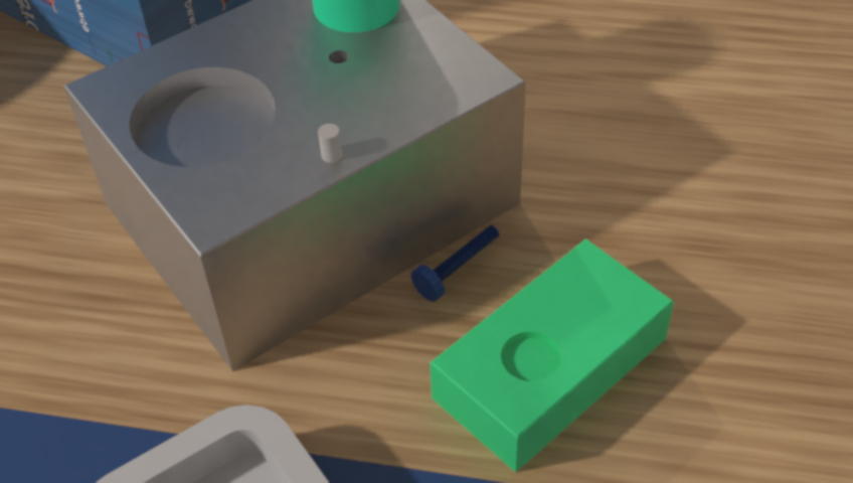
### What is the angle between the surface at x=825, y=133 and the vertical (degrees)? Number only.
90

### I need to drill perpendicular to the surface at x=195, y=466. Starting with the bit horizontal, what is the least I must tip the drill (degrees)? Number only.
0

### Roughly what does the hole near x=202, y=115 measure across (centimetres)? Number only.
4.4

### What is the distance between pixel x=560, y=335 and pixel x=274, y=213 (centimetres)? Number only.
8.9

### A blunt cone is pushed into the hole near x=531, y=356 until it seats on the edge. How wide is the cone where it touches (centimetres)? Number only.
1.7

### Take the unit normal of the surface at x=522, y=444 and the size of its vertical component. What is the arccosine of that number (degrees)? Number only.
90

